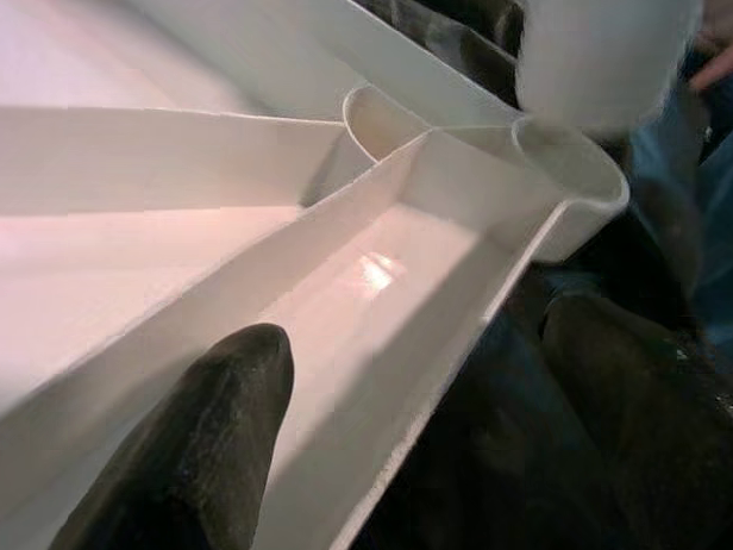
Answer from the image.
[request] please estimate depth for the point at [641, 358]
Report lengths in cm. Number only.
[reply] 7.4
[request] Tell me the distance between the point at [235, 350] and the point at [365, 22]. Report lengths in cm. Number only.
[reply] 17.1
[request] between the point at [365, 22] and the point at [29, 223] which is further from camera
[reply] point at [365, 22]
[request] Please verify whether the lens is less than 10 cm from the point at [389, 86].
[reply] No
[request] Is the point at [307, 183] farther from the camera than the point at [235, 350], or is it the other way around?
[reply] point at [307, 183]
